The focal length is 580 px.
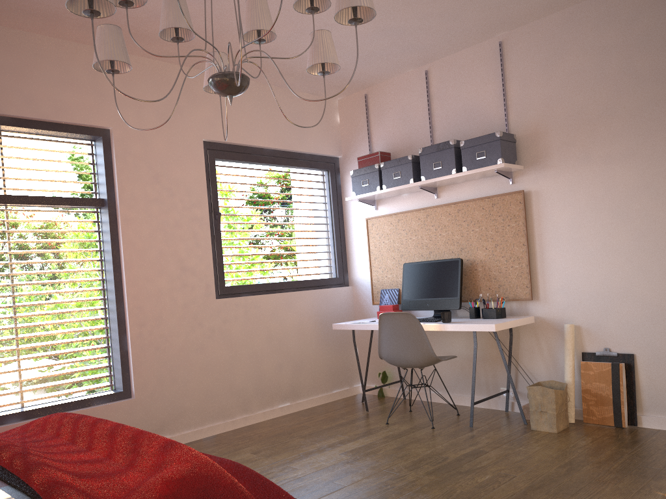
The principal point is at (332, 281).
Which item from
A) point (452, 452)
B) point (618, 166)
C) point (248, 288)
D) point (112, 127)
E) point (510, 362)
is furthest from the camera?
point (248, 288)

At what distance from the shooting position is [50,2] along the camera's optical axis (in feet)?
11.1

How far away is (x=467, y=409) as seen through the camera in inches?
185

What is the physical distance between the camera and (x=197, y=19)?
148 inches

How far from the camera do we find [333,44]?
2.69m

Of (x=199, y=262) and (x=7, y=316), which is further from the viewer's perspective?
(x=199, y=262)

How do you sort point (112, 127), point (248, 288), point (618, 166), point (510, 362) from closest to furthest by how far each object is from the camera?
point (618, 166) < point (112, 127) < point (510, 362) < point (248, 288)

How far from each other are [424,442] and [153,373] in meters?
2.00

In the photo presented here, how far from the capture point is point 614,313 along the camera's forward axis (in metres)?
3.93

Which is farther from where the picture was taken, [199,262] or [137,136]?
[199,262]

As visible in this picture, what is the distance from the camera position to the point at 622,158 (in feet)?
12.6

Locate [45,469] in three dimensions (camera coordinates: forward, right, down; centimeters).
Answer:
(179, -90, 59)

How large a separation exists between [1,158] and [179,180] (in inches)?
47.2

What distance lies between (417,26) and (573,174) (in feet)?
5.03

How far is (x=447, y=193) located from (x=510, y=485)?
2571mm

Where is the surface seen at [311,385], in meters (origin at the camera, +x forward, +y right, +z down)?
(5.27, -0.20, 0.96)

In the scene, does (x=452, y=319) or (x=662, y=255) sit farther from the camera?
(x=452, y=319)

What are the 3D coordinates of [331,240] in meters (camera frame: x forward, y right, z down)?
(5.64, -0.02, -0.40)

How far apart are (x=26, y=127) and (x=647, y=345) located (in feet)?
14.1

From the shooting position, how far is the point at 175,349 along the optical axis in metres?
4.35

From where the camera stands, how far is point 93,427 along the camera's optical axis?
2.32 m

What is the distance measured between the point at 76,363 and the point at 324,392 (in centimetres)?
223

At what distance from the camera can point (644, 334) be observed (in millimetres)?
3800
